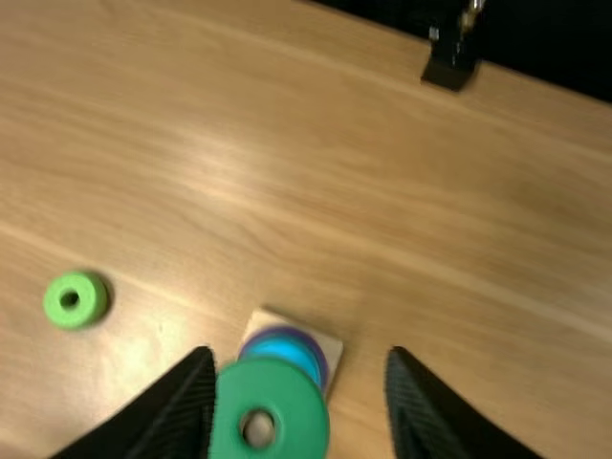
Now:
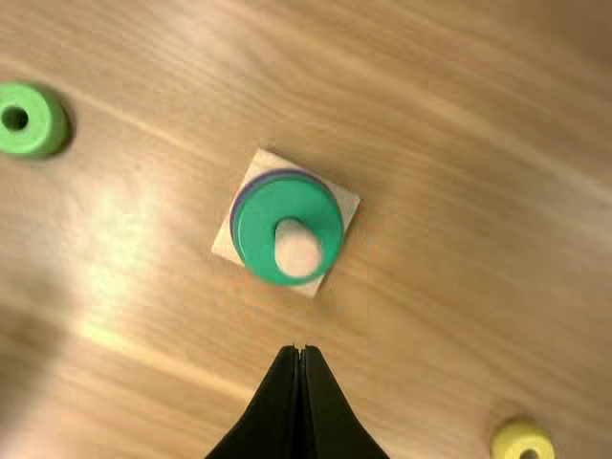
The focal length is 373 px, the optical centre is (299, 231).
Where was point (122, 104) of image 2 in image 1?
[149, 279]
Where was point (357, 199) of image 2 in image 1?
[340, 345]
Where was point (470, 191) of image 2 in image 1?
[442, 327]
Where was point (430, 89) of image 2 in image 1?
[394, 245]
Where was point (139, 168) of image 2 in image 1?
[161, 330]
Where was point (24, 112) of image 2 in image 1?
[76, 293]
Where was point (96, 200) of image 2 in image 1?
[125, 358]
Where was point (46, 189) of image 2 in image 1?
[86, 352]
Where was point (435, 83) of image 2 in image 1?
[397, 240]
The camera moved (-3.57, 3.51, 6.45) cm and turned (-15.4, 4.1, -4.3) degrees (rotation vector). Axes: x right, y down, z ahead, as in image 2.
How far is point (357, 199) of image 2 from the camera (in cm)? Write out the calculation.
Same point in image 1: (340, 345)
Lens distortion: small
With the camera's turn undone = (340, 345) rotated by (15.4, -4.1, 4.3) degrees = (307, 243)
Disparity in x = 307 - 357 = -50 px
Pixels from centre = 307 - 299 = 8 px
Depth = (focal length × move right - pixels from centre × move ahead) / disparity = (373 × (-3.57) - 8 × 6.45) / (-50) = (-1331.61 - 51.6) / (-50) = -1383.21 / (-50) = 27.7 cm
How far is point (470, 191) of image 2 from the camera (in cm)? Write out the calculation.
Same point in image 1: (442, 327)
Lens distortion: small
With the camera's turn undone = (442, 327) rotated by (15.4, -4.1, 4.3) degrees = (404, 233)
Disparity in x = 404 - 470 = -66 px
Pixels from centre = 404 - 299 = 105 px
Depth = (focal length × move right - pixels from centre × move ahead) / disparity = (373 × (-3.57) - 105 × 6.45) / (-66) = (-1331.61 - 677.25) / (-66) = -2008.86 / (-66) = 30.4 cm
